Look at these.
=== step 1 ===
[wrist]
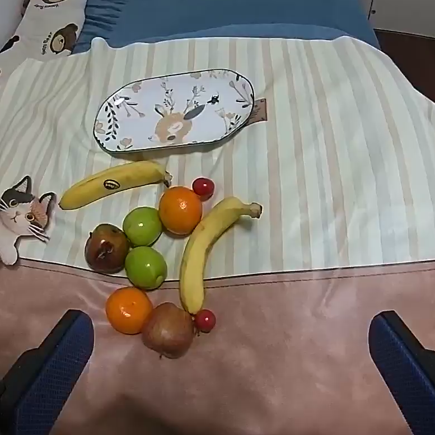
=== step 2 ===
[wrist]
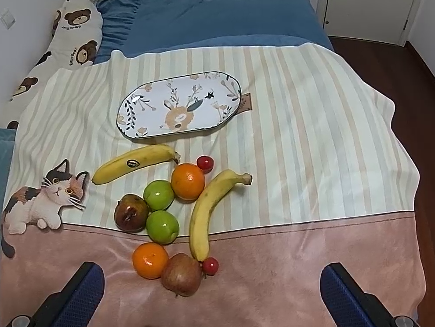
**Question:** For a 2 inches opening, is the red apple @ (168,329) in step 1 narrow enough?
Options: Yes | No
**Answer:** No

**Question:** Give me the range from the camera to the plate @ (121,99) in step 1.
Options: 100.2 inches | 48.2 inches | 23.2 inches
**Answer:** 23.2 inches

